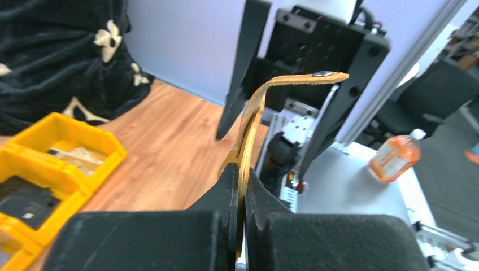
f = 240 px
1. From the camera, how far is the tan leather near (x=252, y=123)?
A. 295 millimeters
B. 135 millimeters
B
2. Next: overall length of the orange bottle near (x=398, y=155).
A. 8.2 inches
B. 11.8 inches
A
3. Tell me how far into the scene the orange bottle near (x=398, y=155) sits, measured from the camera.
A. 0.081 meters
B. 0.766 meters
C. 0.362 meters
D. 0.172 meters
B
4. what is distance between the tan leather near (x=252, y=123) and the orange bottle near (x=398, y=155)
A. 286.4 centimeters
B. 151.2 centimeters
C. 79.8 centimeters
C
